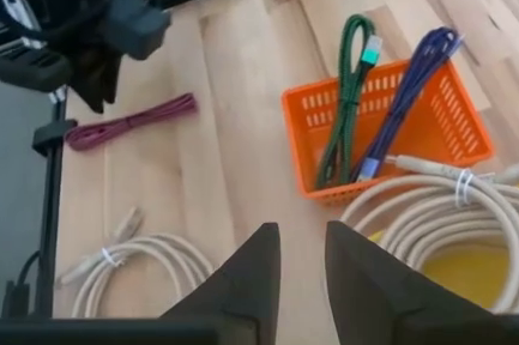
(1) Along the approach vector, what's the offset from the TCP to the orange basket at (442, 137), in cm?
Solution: approx. 25.6 cm
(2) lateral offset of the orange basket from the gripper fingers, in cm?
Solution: 15.3 cm right
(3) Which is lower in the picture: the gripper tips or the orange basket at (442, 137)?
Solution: the gripper tips
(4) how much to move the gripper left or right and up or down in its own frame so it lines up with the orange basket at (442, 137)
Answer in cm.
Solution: 15.3 cm right / 4.1 cm down
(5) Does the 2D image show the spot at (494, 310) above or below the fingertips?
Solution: below
